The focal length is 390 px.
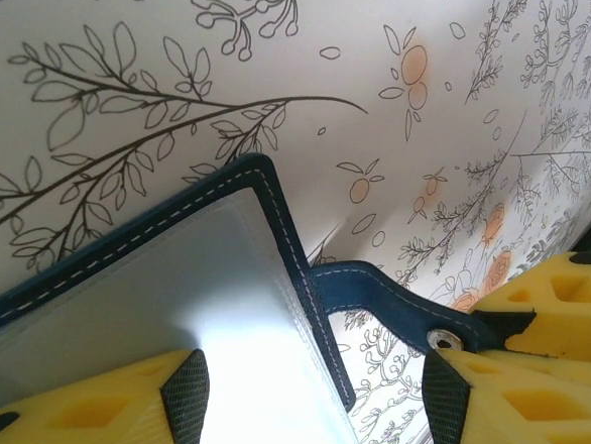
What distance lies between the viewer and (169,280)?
3.47 inches

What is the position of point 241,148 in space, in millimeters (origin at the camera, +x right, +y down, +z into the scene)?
(-13, -17, 92)

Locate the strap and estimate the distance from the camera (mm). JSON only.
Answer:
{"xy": [379, 293], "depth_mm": 118}

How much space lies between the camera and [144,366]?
0.081m

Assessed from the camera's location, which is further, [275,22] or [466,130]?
[466,130]

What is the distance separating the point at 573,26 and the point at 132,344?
22.8 cm

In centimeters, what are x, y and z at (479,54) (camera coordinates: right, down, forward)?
(6.8, -6.1, 14.1)

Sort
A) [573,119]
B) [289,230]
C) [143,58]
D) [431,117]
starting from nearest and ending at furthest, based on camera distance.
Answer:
1. [143,58]
2. [289,230]
3. [431,117]
4. [573,119]

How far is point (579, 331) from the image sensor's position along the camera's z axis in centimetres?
9.6

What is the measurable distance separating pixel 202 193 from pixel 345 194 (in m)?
0.047

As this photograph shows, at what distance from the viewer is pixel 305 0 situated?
91 mm

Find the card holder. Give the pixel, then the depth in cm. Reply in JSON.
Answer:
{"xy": [284, 232], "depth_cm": 10.3}

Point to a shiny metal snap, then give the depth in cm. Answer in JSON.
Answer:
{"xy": [445, 340], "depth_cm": 10.5}

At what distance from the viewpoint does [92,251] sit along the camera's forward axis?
0.253 feet

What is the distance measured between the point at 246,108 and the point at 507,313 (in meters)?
0.084

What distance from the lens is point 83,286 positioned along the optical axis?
0.077 metres

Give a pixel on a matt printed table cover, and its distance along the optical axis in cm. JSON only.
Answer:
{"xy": [234, 40], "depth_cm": 8.4}

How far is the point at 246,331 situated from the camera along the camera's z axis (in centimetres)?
10.5

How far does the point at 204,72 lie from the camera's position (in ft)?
0.268

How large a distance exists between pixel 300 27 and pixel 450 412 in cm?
9.0

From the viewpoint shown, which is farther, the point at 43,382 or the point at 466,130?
the point at 466,130
